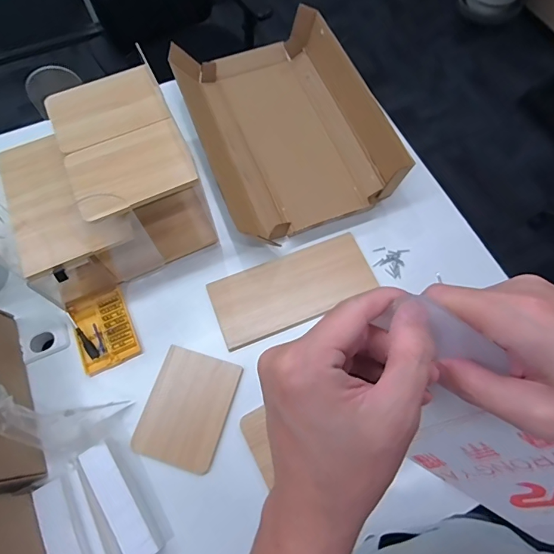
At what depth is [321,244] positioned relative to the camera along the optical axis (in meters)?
0.877

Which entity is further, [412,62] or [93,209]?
[412,62]

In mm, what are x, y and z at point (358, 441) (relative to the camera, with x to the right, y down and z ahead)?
(38, 76, 188)

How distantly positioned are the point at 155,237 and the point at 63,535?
0.552 m

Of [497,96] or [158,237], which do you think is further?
[497,96]

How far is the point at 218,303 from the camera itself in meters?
0.848

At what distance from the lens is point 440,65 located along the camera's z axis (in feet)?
6.090

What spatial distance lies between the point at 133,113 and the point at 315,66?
54.9 centimetres

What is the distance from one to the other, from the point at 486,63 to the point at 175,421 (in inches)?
80.60

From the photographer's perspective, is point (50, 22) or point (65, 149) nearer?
point (65, 149)

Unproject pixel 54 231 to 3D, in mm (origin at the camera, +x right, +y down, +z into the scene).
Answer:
(-395, -82, 717)

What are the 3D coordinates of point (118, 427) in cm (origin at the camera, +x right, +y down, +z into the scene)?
(-29.5, 27.9, 75.8)

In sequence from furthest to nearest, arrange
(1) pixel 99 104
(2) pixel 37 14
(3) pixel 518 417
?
1. (2) pixel 37 14
2. (1) pixel 99 104
3. (3) pixel 518 417

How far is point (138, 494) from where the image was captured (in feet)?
2.319

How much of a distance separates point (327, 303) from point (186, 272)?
0.304 metres

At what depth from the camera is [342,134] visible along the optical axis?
3.261 ft

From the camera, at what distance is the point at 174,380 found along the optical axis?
0.783 metres

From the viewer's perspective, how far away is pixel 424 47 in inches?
73.61

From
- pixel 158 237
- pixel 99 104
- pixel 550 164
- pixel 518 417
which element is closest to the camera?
pixel 518 417

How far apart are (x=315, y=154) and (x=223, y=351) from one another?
0.543 m

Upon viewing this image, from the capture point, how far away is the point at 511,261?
1.659m

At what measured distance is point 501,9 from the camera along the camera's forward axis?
1.967 metres

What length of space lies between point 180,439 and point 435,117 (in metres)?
1.684
